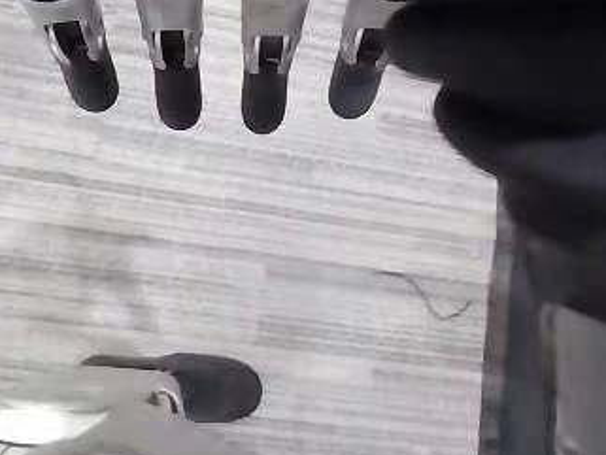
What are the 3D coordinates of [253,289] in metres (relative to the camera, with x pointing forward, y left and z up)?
(0.604, 0.052, -0.066)

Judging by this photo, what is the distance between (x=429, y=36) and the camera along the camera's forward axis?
7.0cm

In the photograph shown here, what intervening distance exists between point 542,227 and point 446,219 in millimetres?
615

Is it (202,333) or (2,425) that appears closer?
(2,425)

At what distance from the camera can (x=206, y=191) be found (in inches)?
23.82

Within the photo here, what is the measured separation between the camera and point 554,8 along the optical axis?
2.33 inches

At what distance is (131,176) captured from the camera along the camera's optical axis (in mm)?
584

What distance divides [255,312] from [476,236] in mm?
271

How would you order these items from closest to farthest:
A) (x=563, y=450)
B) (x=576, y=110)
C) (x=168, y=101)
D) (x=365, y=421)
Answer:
(x=576, y=110), (x=563, y=450), (x=168, y=101), (x=365, y=421)

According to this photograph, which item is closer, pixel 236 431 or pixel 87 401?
pixel 87 401

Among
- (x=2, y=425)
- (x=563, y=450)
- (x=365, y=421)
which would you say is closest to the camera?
(x=563, y=450)

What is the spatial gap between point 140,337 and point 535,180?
54.3 centimetres

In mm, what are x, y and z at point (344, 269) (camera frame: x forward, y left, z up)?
(635, -45, -46)

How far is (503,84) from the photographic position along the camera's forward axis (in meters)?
0.066

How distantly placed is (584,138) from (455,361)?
2.051 ft

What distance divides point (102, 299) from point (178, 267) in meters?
0.083

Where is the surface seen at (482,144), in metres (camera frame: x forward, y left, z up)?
(0.074, -0.022, 0.010)

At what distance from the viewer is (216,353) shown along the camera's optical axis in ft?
1.918

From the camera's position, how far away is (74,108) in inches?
22.64

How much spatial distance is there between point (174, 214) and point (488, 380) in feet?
1.288

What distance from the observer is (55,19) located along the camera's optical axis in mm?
132

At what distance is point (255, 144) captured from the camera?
0.628 meters

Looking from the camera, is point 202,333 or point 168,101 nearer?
point 168,101
